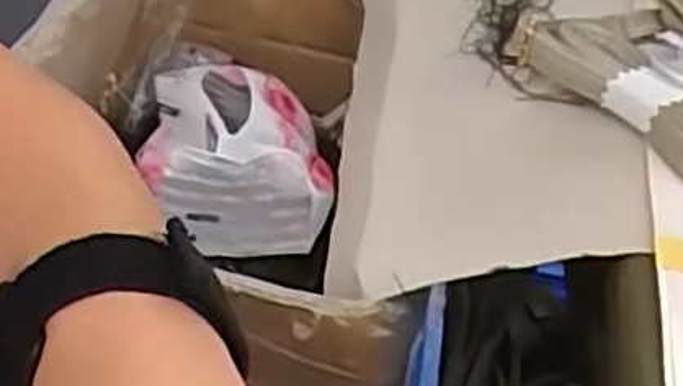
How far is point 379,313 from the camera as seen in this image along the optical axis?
1.427 feet

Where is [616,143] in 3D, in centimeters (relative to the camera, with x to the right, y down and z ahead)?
(12.2, -2.3, 45.7)

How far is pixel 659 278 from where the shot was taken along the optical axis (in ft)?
1.278

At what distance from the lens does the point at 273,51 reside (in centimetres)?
82.1

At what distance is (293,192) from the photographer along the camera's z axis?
1.783 ft

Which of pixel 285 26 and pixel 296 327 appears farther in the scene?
pixel 285 26

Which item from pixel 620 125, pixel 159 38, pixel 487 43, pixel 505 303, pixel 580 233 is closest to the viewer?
pixel 580 233

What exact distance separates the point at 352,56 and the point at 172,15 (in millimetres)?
150

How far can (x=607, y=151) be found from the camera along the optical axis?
0.455 metres

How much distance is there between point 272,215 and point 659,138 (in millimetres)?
205

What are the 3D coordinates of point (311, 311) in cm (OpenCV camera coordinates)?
(-1.3, 5.1, 42.8)

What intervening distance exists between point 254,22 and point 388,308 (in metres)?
0.428

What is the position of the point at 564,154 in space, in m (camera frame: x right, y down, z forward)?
(0.104, -0.018, 0.477)

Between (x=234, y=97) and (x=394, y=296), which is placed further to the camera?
(x=234, y=97)

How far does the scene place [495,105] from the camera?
53.3 centimetres

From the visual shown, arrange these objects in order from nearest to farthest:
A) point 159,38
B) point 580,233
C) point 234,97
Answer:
point 580,233 < point 234,97 < point 159,38

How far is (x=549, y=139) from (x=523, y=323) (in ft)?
2.321

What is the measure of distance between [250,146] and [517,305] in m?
0.690

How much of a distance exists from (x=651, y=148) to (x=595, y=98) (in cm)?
3.7

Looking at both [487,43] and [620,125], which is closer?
[620,125]

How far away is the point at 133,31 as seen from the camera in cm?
66.9

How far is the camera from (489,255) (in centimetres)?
41.1

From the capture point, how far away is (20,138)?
0.921ft
